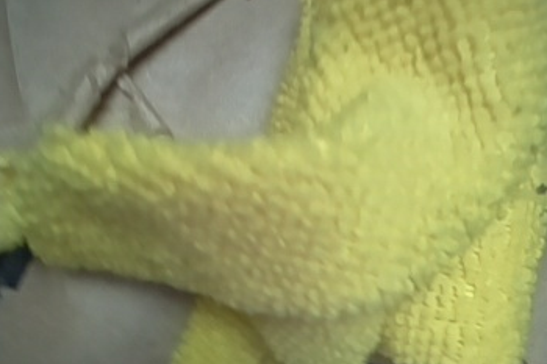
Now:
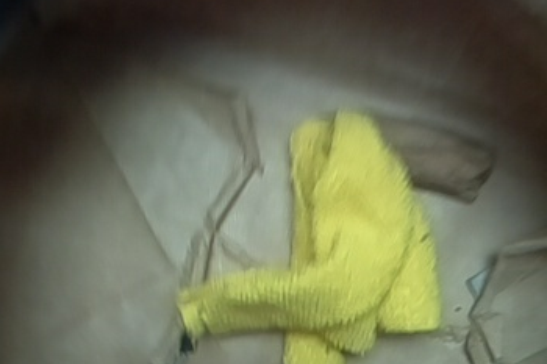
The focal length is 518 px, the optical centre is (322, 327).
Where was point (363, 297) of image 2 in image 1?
[376, 266]
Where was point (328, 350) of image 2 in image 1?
out of view
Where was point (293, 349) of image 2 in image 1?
[196, 341]
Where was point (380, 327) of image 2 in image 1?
[383, 353]
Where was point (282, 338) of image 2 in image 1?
[185, 313]
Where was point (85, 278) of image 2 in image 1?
out of view
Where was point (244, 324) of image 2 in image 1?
[101, 255]
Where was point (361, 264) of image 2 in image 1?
[402, 180]
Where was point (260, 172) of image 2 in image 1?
out of view
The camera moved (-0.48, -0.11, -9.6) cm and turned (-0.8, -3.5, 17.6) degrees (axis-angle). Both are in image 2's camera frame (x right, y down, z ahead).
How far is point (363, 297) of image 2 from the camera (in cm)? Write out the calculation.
In image 1: (376, 266)
Lens distortion: small
With the camera's turn undone = (376, 266) rotated by (0.8, 3.5, -17.6) degrees = (386, 240)
Shift in y = 240 − 297 = -57 px
Pixels from centre = 240 − 327 = -87 px
Depth = (focal length × move down − pixels from centre × move ahead) / shift = (518 × (-0.11) − (-87) × (-9.6)) / (-57) = (-56.98 − 835.2) / (-57) = -892.18 / (-57) = 15.7 cm
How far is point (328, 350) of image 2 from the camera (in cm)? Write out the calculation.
In image 1: out of view, so can't triangulate
Estimated depth ≈ 18.9 cm
